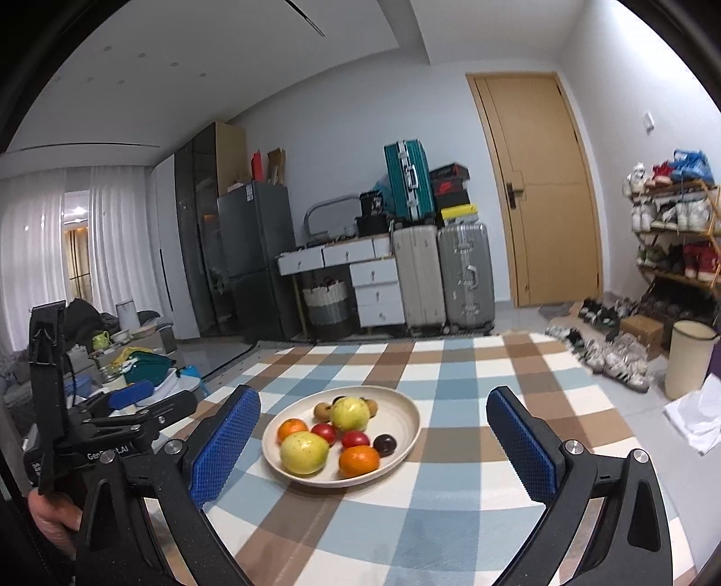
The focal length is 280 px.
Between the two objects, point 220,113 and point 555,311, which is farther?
point 220,113

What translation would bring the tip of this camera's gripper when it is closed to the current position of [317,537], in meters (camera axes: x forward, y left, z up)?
(0.050, 0.050, -0.161)

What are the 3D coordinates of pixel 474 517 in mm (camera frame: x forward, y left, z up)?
(178, -86, -176)

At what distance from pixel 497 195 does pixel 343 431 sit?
2.249 metres

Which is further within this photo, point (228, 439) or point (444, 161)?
point (444, 161)

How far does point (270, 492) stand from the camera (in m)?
0.237

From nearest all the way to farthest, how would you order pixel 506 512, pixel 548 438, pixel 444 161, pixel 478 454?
pixel 548 438 < pixel 506 512 < pixel 478 454 < pixel 444 161

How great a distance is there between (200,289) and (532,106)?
12.373 ft

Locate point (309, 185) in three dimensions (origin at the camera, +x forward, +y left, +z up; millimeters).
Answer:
(2392, 613, 1208)

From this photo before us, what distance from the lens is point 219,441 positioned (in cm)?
7.1

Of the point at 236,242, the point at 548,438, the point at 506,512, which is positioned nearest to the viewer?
the point at 548,438

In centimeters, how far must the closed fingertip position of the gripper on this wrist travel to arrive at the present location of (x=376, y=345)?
51.8

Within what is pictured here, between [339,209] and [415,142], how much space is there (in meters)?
0.928

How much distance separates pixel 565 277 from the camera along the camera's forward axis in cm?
196.2

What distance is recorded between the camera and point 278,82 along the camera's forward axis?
198.5 cm

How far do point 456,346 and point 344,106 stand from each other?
2.562 metres

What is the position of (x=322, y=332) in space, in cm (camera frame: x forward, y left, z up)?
(218.6, 40.6, -16.3)

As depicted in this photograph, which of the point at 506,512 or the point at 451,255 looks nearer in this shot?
the point at 506,512

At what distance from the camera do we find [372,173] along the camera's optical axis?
220.2 centimetres

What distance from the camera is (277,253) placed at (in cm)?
228.2

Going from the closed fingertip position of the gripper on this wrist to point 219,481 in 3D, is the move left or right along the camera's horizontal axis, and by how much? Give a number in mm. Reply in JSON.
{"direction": "left", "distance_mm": 50}

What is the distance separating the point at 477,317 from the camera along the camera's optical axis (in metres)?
1.796

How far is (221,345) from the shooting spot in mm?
2537

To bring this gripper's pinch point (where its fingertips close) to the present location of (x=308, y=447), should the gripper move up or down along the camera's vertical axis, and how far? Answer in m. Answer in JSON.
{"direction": "down", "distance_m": 0.100}

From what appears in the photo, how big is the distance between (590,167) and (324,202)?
8.031 ft

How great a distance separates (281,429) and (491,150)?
7.897 ft

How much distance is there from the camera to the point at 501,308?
2.191 metres
